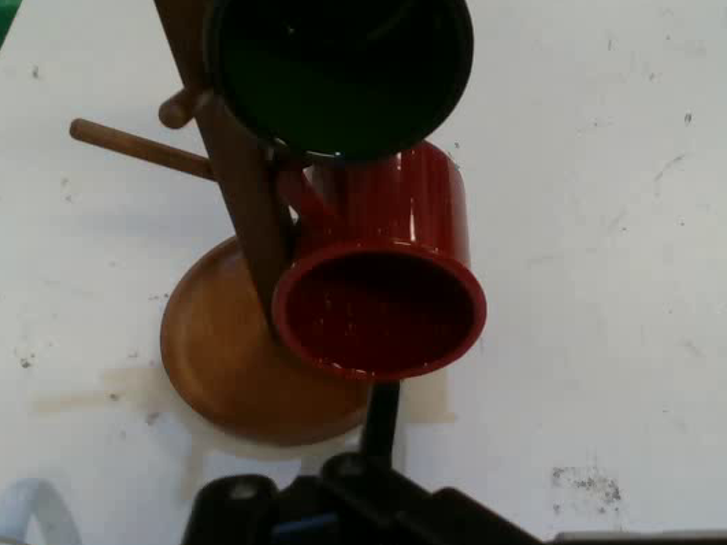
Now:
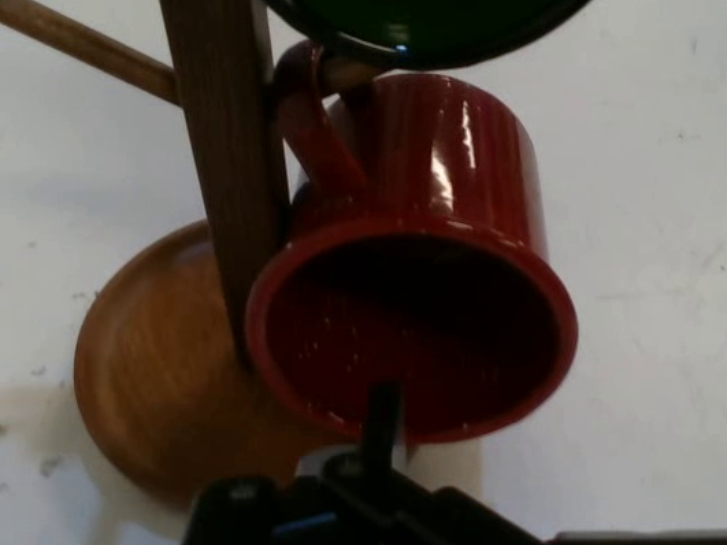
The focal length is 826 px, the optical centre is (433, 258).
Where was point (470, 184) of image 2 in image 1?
[407, 213]
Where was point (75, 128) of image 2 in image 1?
[129, 167]
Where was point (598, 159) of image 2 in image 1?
[531, 150]
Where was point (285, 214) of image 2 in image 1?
[290, 239]
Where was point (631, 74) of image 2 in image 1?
[558, 74]
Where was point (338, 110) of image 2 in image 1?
[318, 165]
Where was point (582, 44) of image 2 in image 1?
[519, 51]
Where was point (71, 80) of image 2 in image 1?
[120, 127]
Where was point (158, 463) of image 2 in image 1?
[226, 409]
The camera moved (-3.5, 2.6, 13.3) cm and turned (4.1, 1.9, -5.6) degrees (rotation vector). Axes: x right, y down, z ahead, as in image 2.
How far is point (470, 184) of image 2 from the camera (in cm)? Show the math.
Same point in image 1: (407, 213)
Lens distortion: small
Corrected for the turn = (407, 213) rotated by (-4.1, -1.9, 5.6) degrees = (381, 268)
Shift in x = 381 - 470 = -89 px
Pixels from centre = 381 - 433 = -52 px
Depth = (focal length * move right - pixels from centre * move ahead) / shift = (826 * (-3.5) - (-52) * 13.3) / (-89) = (-2891 - (-691.6)) / (-89) = -2199.4 / (-89) = 24.7 cm
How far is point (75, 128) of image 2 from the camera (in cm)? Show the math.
Same point in image 1: (129, 167)
Lens distortion: small
Corrected for the turn = (129, 167) rotated by (-4.1, -1.9, 5.6) degrees = (107, 195)
Shift in y = 195 - 128 = 67 px
Pixels from centre = 195 - 258 = -63 px
Depth = (focal length * move down - pixels from centre * move ahead) / shift = (826 * 2.6 - (-63) * 13.3) / 67 = (2147.6 - (-837.9)) / 67 = 2985.5 / 67 = 44.6 cm
